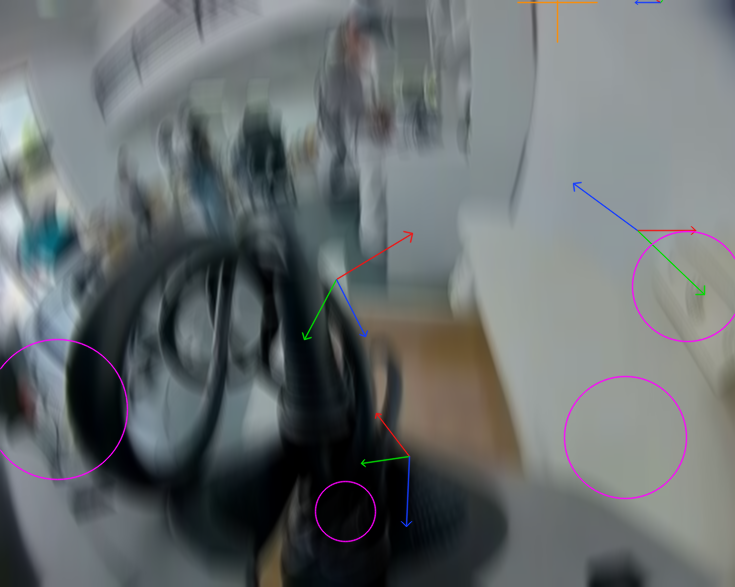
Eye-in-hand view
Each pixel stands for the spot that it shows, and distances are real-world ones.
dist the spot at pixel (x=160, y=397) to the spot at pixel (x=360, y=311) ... 141 centimeters
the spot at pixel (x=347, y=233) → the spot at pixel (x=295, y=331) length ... 193 centimeters
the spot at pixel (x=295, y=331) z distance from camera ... 7 centimeters
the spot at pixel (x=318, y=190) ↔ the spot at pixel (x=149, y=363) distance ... 276 centimeters
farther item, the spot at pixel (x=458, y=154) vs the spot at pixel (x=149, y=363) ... The spot at pixel (x=149, y=363)
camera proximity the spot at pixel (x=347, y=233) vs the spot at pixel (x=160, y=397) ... The spot at pixel (x=160, y=397)
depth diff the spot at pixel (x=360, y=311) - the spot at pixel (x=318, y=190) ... -262 centimeters
